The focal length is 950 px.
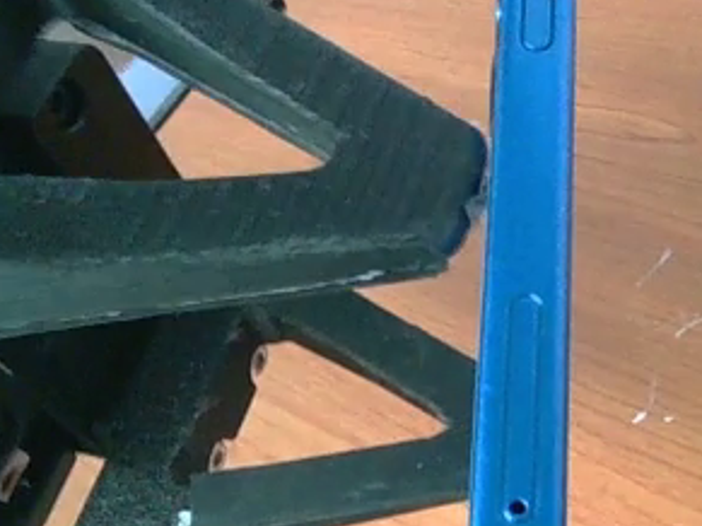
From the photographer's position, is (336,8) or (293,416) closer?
(293,416)

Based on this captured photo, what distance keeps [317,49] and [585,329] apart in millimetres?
253

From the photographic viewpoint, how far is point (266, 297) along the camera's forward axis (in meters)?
0.100

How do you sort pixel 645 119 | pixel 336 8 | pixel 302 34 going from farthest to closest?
pixel 336 8 > pixel 645 119 > pixel 302 34

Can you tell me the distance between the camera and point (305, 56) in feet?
0.346

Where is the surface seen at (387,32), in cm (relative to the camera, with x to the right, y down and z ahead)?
(2.1, -12.3, 51.0)

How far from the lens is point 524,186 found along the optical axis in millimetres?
86

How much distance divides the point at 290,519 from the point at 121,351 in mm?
46

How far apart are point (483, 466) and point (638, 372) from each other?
10.12 inches

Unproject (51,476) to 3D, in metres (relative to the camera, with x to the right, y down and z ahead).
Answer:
(-0.053, 0.039, 0.179)

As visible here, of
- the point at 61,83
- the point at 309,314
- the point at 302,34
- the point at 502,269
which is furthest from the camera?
the point at 309,314

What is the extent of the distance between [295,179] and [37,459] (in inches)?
3.99

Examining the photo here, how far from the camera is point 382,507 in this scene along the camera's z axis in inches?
5.83

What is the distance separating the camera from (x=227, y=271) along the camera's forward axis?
0.096m

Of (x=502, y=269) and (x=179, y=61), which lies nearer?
(x=502, y=269)

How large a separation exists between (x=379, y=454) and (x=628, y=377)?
0.187m

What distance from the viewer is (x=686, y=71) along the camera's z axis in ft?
1.242

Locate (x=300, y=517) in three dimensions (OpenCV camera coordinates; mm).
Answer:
(-8, 40, 152)

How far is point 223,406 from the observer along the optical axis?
174 millimetres

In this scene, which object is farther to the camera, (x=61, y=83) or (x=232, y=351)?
(x=232, y=351)

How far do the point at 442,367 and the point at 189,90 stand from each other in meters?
0.472

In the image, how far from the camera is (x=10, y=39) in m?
0.121

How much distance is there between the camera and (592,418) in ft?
1.038
